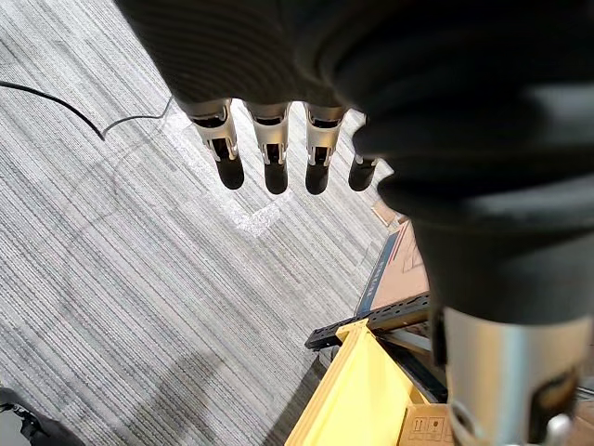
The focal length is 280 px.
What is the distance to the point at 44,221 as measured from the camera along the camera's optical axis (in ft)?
1.747

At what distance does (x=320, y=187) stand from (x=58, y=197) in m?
0.618

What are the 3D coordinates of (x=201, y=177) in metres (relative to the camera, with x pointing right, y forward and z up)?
(-0.270, 0.741, 0.142)

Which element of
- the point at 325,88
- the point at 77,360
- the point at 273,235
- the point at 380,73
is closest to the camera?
the point at 380,73

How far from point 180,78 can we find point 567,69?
7.7 cm

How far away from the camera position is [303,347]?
27.31 inches

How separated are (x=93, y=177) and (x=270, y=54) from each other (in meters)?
0.710

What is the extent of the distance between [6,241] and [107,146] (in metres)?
0.272

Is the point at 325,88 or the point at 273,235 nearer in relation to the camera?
the point at 325,88

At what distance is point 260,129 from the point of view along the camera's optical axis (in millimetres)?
130

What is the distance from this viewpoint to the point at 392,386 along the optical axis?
51.6cm

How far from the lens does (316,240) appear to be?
888 millimetres

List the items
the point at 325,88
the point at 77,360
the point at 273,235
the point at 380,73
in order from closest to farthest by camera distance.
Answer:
the point at 380,73
the point at 325,88
the point at 77,360
the point at 273,235

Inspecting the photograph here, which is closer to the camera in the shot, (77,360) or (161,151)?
(77,360)

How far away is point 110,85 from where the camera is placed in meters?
0.706

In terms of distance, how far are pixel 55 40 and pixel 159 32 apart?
3.088ft

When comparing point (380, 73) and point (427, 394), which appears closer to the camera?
point (380, 73)

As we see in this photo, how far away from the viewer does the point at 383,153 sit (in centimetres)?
5.7

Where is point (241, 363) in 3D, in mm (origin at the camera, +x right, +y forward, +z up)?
(-134, 601, -283)

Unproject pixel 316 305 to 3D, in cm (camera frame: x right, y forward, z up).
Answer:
(3.5, 77.2, -20.3)

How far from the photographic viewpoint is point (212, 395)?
1.803ft

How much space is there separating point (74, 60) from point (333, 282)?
2.875 feet

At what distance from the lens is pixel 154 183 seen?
66.7 cm
